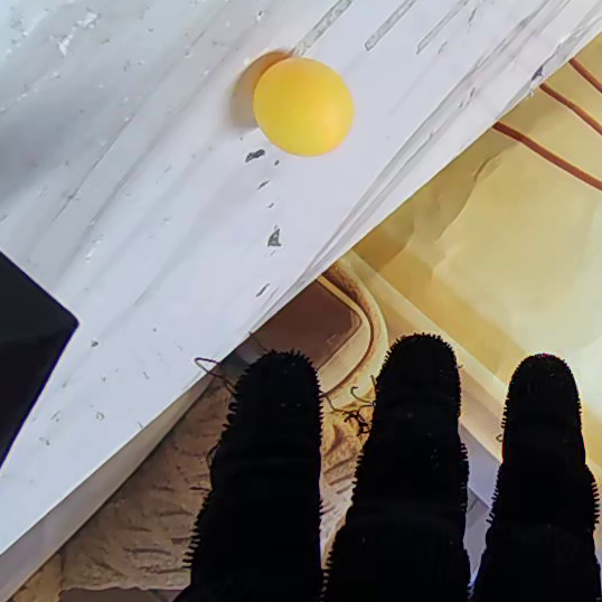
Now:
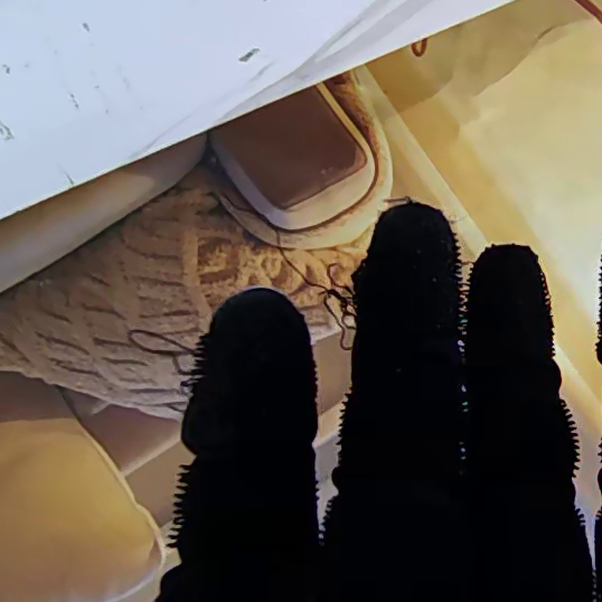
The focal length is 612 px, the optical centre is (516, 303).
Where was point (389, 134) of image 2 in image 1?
[375, 293]
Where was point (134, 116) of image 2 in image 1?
[185, 365]
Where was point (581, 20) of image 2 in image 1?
[509, 147]
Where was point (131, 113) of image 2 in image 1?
[183, 364]
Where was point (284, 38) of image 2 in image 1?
[287, 267]
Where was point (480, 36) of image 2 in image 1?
[429, 186]
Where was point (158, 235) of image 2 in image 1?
[204, 434]
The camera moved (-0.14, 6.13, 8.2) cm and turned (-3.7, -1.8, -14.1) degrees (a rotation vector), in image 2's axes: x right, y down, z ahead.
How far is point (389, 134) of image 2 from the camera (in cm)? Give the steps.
In image 1: (375, 293)
Lens distortion: small
Without the rotation = (375, 293) rotated by (3.7, 1.8, 14.1) degrees = (406, 222)
Parallax in y = 222 - 134 = 88 px
Pixels from centre = 222 - 303 = -81 px
Depth = (focal length * move down - pixels from centre * move ahead) / parallax = (612 * 6.13 - (-81) * 8.2) / 88 = (3751.56 - (-664.2)) / 88 = 4415.76 / 88 = 50.2 cm
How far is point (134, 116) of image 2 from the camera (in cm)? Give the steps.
In image 1: (185, 365)
Lens distortion: small
Without the rotation = (185, 365) rotated by (3.7, 1.8, 14.1) degrees = (209, 246)
Parallax in y = 246 - 116 = 130 px
Pixels from centre = 246 - 303 = -57 px
Depth = (focal length * move down - pixels from centre * move ahead) / parallax = (612 * 6.13 - (-57) * 8.2) / 130 = (3751.56 - (-467.4)) / 130 = 4218.96 / 130 = 32.5 cm
